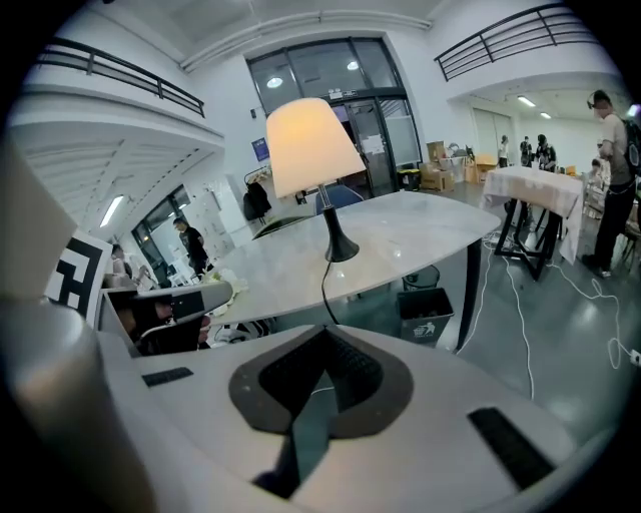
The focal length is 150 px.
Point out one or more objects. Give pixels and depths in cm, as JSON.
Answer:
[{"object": "lamp", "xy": [310, 146], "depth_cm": 23.8}, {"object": "bin", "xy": [426, 313], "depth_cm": 74.8}]

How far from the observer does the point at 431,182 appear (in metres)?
2.864

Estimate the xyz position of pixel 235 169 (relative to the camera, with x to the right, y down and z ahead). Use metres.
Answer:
(-1.912, -1.749, 2.748)

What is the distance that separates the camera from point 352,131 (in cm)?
289.7

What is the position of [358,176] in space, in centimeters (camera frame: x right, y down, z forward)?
(78.8, -177.1, 335.0)

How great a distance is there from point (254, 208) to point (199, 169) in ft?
5.571

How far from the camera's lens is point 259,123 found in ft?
8.037

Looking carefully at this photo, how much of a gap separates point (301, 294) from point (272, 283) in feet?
0.387

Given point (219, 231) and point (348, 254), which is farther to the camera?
point (219, 231)

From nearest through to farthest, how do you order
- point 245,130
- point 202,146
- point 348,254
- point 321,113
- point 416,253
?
point 321,113
point 416,253
point 348,254
point 202,146
point 245,130

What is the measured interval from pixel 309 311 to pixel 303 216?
1.370 m

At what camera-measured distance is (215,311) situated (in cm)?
32.4

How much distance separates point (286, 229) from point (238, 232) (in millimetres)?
2685

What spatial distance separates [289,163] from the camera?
25.6cm

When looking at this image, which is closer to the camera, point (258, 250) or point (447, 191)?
point (258, 250)

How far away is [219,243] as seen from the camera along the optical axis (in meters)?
3.007

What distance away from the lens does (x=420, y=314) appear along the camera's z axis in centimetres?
76.5

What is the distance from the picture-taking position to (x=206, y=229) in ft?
9.366
